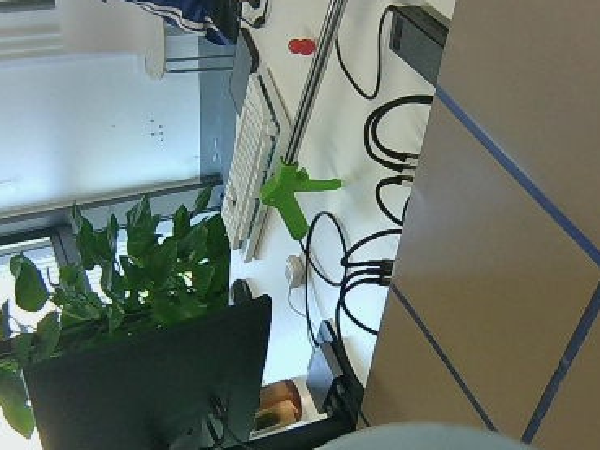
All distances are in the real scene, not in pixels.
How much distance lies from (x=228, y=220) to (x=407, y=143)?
0.77 meters

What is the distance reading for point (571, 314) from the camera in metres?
0.55

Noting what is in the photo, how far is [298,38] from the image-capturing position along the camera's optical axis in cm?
107.9

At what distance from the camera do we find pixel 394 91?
0.86 metres

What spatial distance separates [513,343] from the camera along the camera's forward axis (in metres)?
0.62

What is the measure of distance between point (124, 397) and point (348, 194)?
1.320ft

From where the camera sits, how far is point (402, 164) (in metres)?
0.81

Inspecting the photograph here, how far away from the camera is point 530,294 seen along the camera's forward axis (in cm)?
58.9

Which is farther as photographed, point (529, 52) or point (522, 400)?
point (522, 400)

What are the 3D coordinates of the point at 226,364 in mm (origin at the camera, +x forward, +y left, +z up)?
(1061, 101, -195)

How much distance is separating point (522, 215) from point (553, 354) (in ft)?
0.37

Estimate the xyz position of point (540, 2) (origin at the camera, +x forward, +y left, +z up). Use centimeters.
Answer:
(51.4, -16.5, 15.3)

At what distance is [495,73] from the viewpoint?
577 mm

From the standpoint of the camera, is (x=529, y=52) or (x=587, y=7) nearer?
(x=587, y=7)

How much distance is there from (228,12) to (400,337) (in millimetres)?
986

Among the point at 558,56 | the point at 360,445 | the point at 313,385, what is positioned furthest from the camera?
the point at 313,385

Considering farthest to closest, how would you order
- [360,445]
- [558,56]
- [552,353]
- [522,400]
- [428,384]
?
[428,384] → [522,400] → [552,353] → [558,56] → [360,445]

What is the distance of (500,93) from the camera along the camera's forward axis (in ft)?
1.89

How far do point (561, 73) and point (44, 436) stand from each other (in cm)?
79.9

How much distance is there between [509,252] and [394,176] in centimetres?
30.8

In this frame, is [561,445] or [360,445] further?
[561,445]

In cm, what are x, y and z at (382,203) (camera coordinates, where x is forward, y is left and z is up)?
(88.8, -9.8, 2.5)

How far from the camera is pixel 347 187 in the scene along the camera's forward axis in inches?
40.98
